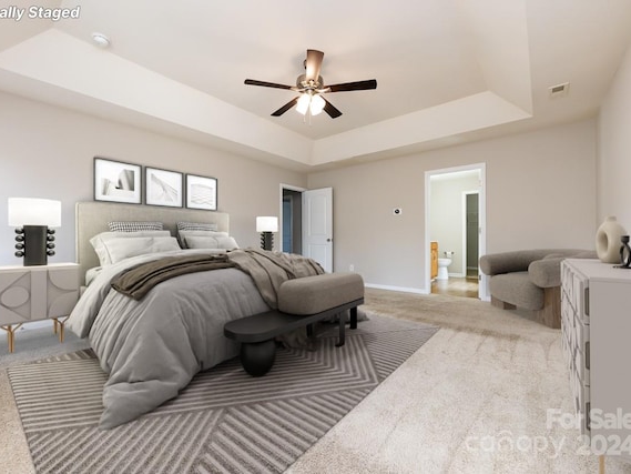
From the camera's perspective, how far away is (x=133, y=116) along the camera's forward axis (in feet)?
11.2

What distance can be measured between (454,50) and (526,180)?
7.48 ft

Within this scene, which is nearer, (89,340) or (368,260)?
(89,340)

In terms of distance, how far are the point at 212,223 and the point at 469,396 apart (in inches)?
149

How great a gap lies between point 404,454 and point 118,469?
1173 mm

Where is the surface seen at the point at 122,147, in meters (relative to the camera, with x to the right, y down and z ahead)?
(-2.46, -1.14, 3.64)

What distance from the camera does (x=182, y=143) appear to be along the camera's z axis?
4237 mm

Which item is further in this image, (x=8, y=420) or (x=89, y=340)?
(x=89, y=340)

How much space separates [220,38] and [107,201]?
232 centimetres

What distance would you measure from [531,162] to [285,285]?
3969mm

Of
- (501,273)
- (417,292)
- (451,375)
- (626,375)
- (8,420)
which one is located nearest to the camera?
(626,375)

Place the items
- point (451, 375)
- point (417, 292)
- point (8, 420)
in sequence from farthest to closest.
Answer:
point (417, 292) → point (451, 375) → point (8, 420)

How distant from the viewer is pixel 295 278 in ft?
8.46

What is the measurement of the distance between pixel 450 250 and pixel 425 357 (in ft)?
18.3

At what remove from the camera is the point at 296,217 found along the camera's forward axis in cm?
676

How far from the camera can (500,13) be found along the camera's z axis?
214cm

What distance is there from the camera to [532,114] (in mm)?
3593

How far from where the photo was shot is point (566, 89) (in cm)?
299

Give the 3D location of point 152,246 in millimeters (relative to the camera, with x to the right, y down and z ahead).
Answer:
(-1804, 111, 3169)

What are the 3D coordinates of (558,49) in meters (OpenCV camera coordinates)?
(1.90, -1.47, 2.36)

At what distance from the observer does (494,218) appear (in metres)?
4.39

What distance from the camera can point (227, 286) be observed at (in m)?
2.13
